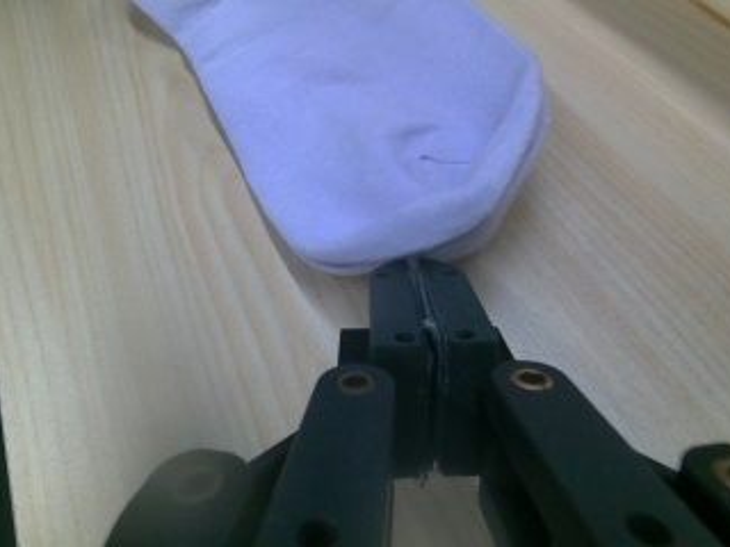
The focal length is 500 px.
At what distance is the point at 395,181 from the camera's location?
0.108m

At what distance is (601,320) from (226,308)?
0.288 ft

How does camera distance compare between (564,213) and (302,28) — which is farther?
(302,28)

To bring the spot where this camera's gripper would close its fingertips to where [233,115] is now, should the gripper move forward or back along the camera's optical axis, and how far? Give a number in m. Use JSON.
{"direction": "forward", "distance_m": 0.031}

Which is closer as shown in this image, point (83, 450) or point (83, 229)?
point (83, 450)

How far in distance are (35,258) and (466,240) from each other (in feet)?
0.387

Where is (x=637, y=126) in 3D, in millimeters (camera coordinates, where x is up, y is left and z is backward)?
(40, -73, -132)

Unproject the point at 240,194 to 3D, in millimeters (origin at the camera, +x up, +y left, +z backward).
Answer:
(22, 35, -140)

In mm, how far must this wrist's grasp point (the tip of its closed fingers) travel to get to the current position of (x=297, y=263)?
32

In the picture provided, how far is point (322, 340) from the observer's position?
116 millimetres

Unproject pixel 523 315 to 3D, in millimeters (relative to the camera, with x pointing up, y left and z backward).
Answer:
(-10, -36, -112)

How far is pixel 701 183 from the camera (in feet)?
0.398

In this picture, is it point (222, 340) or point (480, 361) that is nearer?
point (480, 361)

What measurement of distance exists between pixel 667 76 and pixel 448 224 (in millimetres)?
94

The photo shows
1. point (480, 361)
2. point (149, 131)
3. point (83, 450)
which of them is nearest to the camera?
point (480, 361)

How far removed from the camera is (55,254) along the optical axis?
138mm

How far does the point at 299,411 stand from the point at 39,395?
0.064 m

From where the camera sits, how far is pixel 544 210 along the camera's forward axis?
124 millimetres

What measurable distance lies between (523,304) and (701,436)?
0.042m

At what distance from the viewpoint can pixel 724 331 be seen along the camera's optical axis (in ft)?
0.342

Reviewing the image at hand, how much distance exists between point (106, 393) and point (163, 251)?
0.039 metres

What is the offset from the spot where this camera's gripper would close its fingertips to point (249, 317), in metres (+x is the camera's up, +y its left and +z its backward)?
(-0.004, 0.038, -0.009)

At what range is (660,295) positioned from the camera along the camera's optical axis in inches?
4.33

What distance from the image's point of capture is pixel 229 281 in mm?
127

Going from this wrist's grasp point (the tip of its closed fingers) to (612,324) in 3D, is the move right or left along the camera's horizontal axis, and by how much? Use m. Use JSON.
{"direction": "right", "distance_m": 0.045}

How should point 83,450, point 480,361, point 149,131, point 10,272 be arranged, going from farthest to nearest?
1. point 149,131
2. point 10,272
3. point 83,450
4. point 480,361

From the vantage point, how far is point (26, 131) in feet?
0.538
